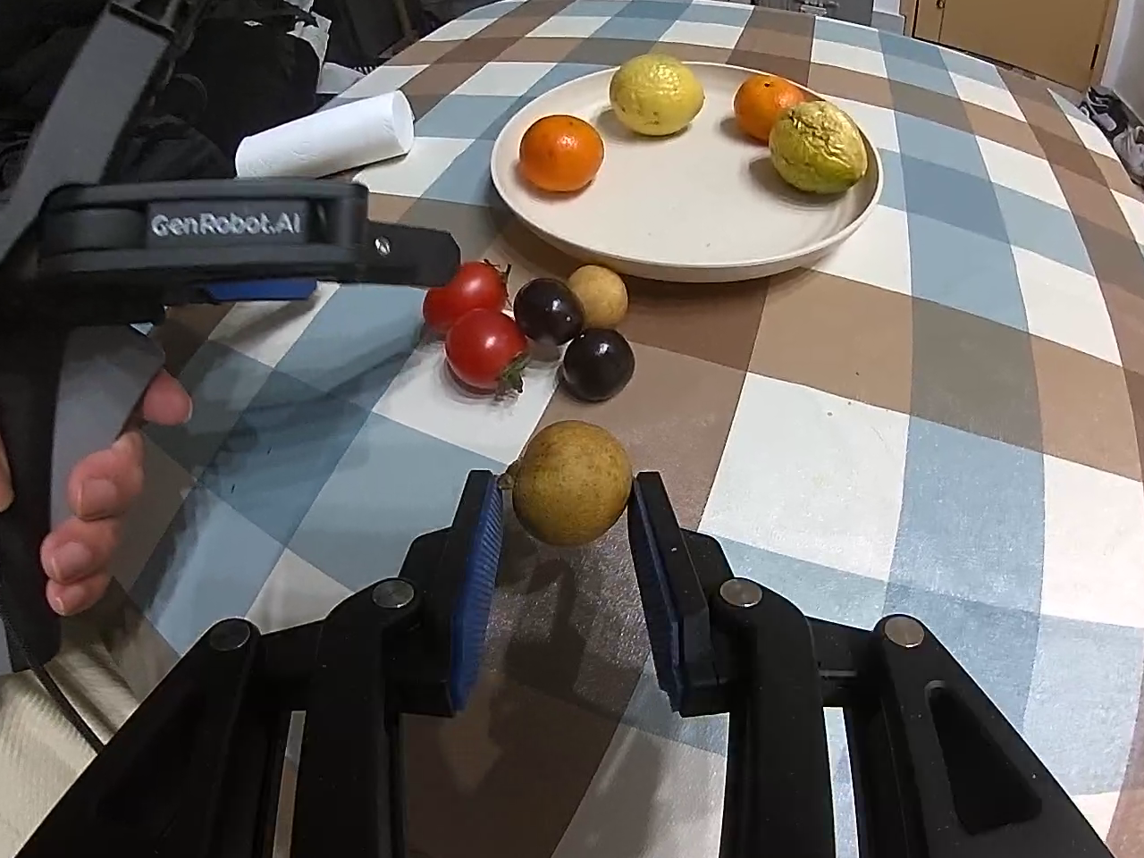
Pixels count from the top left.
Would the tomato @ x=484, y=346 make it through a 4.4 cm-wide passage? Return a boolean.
true
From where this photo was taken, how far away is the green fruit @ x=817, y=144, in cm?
22.0
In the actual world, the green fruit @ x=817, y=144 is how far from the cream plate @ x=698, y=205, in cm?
6.7
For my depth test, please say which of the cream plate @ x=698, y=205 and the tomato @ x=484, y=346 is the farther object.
cream plate
